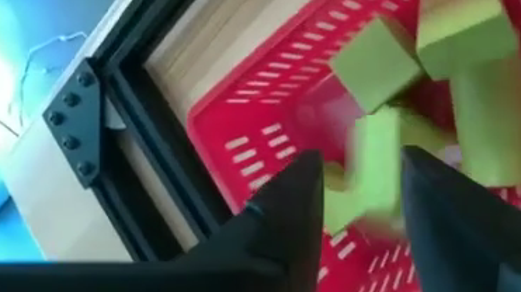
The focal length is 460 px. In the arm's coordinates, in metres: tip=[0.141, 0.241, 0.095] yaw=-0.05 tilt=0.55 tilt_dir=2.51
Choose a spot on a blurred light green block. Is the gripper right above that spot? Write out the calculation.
Blurred light green block: pixel (374, 164)
Going straight down, the gripper lands at: (453, 122)
Error right in the image ≈ -0.024 m
Error up in the image ≈ -0.014 m
Image right, in the arm's axes = (cos(yaw), sin(yaw)) = (cos(-0.05), sin(-0.05)) = (0.999, -0.050)
Image up, in the arm's axes = (-sin(yaw), cos(yaw)) = (0.050, 0.999)
Move = error right · image right + error up · image up = -0.024 · (0.999, -0.050) + (-0.014) · (0.050, 0.999) = (-0.025, -0.013) m
Goal = tip + move = (0.141, 0.241) + (-0.025, -0.013) = (0.116, 0.228) m
Length of the move = √((-0.025)² + (-0.013)²) = 0.028 m
Lined up (within 0.02 m)? 0.028 ≥ 0.02, so no
